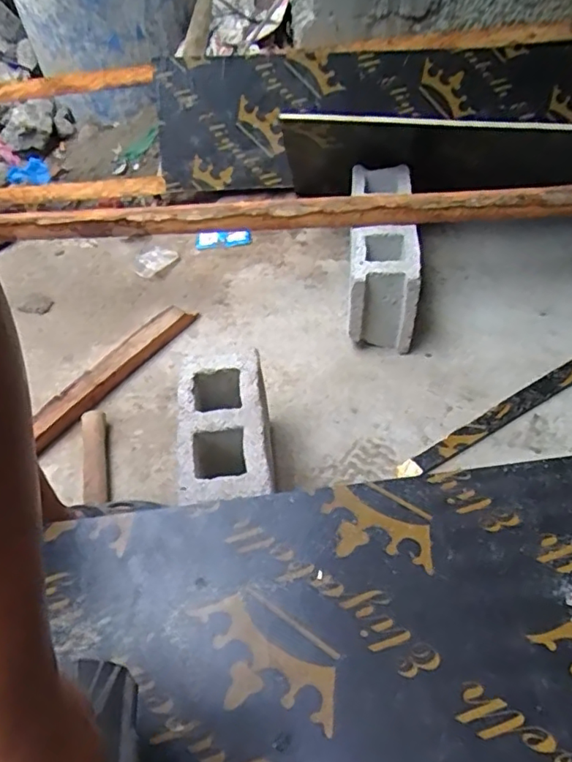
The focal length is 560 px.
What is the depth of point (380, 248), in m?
1.093
